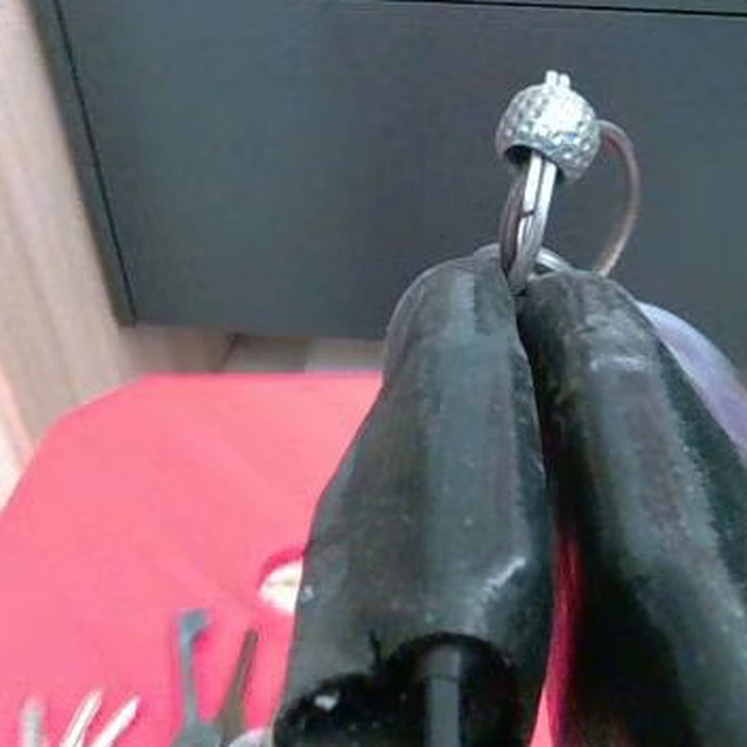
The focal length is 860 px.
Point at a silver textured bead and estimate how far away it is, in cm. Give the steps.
Position in the image: (547, 119)
Endpoints: (510, 105), (597, 149)
Apparent size = sqrt((597 - 510)^2 + (149 - 105)^2) = 97 px
Real size: about 1.1 cm
Distance from the camera = focal length * real size / apparent size = 860 * 1.1 / 97 = 9.8 cm
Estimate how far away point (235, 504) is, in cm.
37.9
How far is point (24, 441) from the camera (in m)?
0.728
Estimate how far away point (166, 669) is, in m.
0.312
